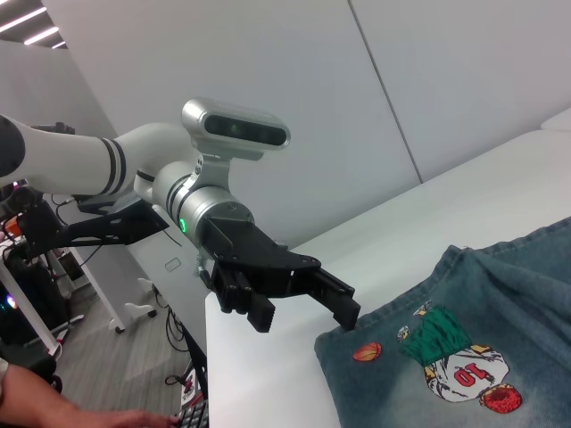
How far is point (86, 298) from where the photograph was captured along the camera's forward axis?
378.9cm

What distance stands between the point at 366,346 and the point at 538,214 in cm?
25.4

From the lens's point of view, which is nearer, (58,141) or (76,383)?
(58,141)

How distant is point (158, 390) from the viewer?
197.7 centimetres

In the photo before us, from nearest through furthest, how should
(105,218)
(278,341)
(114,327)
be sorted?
(278,341), (105,218), (114,327)

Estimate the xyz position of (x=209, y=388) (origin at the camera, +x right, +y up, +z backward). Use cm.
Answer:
(-8.5, -17.9, -56.2)

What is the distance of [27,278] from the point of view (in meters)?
3.200

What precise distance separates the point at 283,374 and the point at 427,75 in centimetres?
51.8

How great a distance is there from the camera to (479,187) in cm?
73.6

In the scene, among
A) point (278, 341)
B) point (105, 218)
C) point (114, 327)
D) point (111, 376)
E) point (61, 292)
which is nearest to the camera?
point (278, 341)

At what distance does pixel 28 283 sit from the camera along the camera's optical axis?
3.205 metres

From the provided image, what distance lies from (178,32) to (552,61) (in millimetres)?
567

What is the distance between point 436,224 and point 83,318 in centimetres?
309.0

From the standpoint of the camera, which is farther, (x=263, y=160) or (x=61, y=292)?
(x=61, y=292)

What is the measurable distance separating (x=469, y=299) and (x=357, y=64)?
1.491 feet

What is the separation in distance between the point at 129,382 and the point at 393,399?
1.971 m

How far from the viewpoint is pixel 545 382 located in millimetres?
359

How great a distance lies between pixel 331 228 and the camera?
869 millimetres

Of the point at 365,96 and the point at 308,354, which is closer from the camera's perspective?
the point at 308,354

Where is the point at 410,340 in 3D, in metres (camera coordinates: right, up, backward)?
(0.100, -0.104, -0.453)

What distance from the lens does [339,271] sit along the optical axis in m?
0.686

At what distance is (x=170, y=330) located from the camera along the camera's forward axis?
7.314 feet

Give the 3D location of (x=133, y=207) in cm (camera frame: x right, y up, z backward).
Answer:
(-42.5, 2.3, -145.9)
